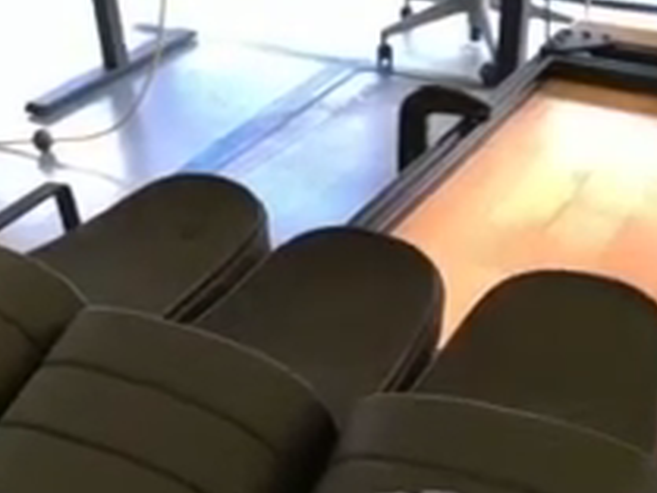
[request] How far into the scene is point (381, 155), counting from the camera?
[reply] 277.1 centimetres.
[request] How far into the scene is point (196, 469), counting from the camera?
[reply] 27.2 centimetres.
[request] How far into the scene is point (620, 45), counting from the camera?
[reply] 102.3 centimetres.
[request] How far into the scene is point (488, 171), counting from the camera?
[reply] 82.9 centimetres.
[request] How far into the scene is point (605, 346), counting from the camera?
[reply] 32.3 centimetres.
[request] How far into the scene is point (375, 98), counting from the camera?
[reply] 307.0 centimetres.
